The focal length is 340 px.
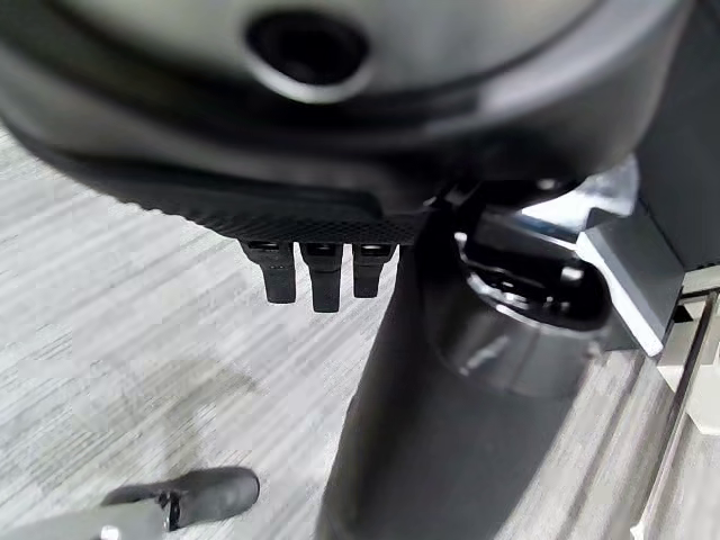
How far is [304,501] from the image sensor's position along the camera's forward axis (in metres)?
0.576

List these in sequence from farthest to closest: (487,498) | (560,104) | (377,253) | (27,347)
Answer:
(27,347), (377,253), (487,498), (560,104)

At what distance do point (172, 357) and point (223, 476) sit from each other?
0.200 m

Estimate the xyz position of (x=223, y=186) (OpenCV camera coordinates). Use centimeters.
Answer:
(-2.7, -1.7, 6.1)

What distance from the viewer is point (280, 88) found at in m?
0.051

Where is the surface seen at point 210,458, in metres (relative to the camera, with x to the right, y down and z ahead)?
(-0.259, 0.274, 0.533)

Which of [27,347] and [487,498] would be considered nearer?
[487,498]

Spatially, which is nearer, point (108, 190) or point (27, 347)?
point (108, 190)

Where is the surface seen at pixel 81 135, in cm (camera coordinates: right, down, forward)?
(-4.5, -2.3, 5.2)

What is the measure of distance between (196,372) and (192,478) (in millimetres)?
154

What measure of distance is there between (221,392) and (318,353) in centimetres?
17.1

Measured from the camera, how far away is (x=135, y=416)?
506 mm

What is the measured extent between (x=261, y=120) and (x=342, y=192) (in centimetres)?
1.8

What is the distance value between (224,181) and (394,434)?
0.201ft

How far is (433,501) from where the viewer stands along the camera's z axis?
0.241 ft

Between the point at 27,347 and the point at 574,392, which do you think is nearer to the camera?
the point at 574,392

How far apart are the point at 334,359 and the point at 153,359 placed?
290 millimetres

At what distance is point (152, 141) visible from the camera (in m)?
0.054

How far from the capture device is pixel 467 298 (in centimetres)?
6.1

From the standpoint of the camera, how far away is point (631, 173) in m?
0.061

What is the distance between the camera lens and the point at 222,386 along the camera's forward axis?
1.828 feet

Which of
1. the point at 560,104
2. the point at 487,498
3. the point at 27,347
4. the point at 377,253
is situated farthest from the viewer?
the point at 27,347

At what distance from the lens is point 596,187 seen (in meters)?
0.062
